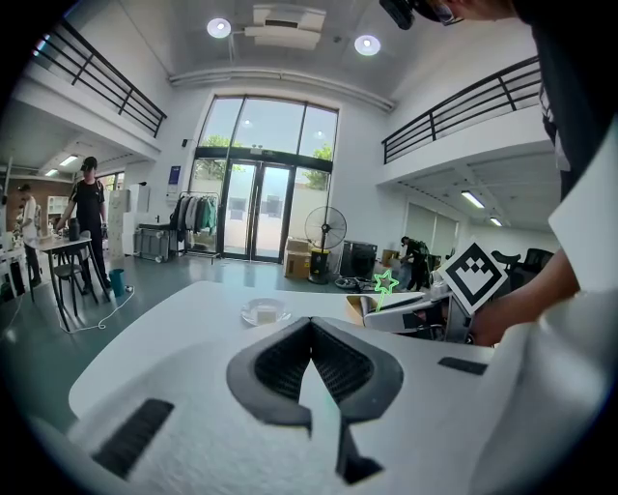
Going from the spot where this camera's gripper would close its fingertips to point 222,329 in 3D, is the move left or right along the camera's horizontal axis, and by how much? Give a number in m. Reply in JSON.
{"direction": "left", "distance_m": 0.235}

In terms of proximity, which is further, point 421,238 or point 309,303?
point 421,238

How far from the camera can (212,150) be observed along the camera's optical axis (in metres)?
2.969

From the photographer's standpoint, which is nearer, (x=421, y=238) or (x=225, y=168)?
(x=225, y=168)

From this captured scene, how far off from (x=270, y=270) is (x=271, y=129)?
12.112 ft

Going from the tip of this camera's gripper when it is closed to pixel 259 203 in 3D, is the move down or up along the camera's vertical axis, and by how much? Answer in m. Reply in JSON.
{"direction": "up", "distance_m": 1.120}

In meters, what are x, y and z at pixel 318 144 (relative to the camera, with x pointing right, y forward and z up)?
(0.253, 3.487, 2.752)

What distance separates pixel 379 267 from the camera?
10.884ft

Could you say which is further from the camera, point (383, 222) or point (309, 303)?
point (383, 222)

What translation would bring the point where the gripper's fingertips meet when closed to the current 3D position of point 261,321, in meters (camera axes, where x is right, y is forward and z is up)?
(-0.141, 0.260, -0.159)

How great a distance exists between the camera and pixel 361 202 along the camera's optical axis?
368.4cm

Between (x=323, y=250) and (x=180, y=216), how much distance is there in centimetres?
335.1

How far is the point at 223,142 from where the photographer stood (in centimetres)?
304.8

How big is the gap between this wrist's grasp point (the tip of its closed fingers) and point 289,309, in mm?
410

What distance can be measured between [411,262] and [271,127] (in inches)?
202.89

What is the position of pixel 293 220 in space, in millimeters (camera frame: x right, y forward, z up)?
(-407, 3710, 643)

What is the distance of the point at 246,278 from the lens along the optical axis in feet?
8.506

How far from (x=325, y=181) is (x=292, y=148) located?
1255mm

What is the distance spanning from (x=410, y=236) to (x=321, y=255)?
10.254ft

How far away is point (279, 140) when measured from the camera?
331.2 centimetres

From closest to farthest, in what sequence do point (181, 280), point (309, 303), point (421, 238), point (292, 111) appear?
point (309, 303)
point (181, 280)
point (292, 111)
point (421, 238)

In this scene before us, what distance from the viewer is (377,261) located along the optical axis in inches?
138.73

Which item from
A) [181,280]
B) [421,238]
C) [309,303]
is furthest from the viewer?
[421,238]

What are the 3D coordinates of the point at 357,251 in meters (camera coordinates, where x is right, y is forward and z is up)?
(1.035, 2.990, -0.129)

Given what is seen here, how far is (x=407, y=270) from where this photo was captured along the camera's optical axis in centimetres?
341.9

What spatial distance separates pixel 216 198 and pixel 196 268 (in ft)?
5.490

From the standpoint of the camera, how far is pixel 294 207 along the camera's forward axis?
12.030ft
